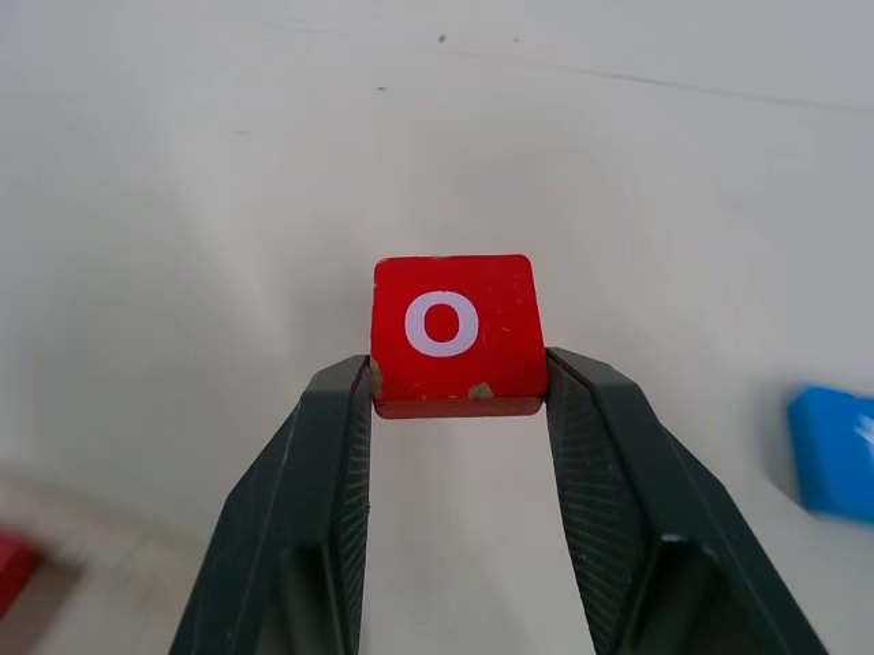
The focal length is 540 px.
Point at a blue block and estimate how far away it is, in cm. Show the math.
Position in the image: (836, 450)
Opposite edges: (829, 388), (829, 516)
Span in the image = 516 - 388 = 128 px
Real span ≈ 3.1 cm
Distance from the camera = focal length × real span / span in the image = 540 × 3.1 / 128 = 13.1 cm
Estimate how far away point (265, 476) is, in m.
0.067
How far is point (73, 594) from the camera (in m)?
0.113
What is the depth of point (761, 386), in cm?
14.4
